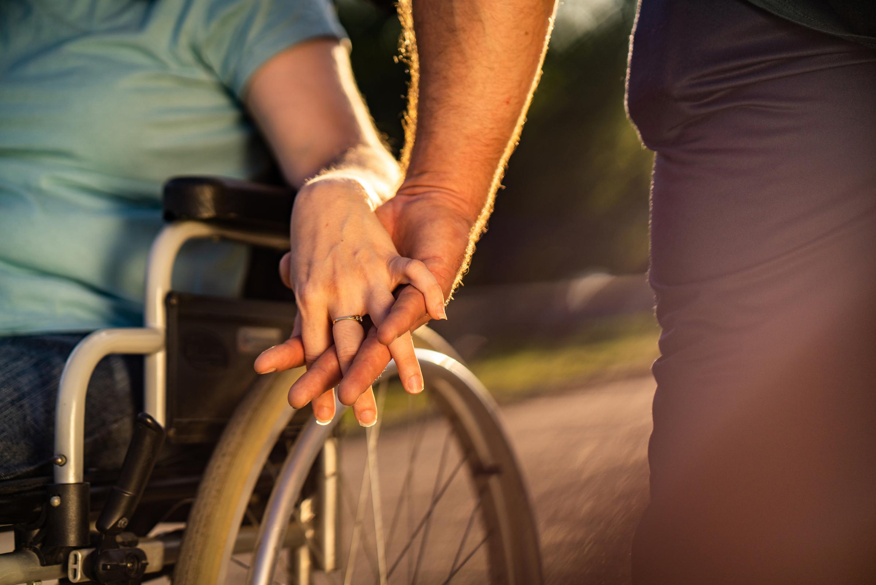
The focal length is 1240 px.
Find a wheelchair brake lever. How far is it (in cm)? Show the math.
Location: (132, 476)
Edges: (105, 540), (154, 419)
Size in pixels = sqrt((154 - 105)^2 + (540 - 419)^2) = 131 px
Physical size: about 10.3 cm
Depth = focal length * physical size / size in pixels = 1240 * 10.3 / 131 = 97.5 cm
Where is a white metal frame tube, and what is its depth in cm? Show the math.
Location: (131, 344)
Edges: (54, 479), (215, 226)
Size in pixels = sqrt((215 - 54)^2 + (479 - 226)^2) = 300 px
Physical size: about 24.9 cm
Depth = focal length * physical size / size in pixels = 1240 * 24.9 / 300 = 102.9 cm
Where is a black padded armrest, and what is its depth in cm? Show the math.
Location: (228, 202)
Edges: (165, 196), (291, 209)
Size in pixels = sqrt((291 - 165)^2 + (209 - 196)^2) = 127 px
Physical size: about 10.8 cm
Depth = focal length * physical size / size in pixels = 1240 * 10.8 / 127 = 105.4 cm
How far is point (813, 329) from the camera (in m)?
0.80
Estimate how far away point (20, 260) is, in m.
1.08
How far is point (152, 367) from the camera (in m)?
1.05
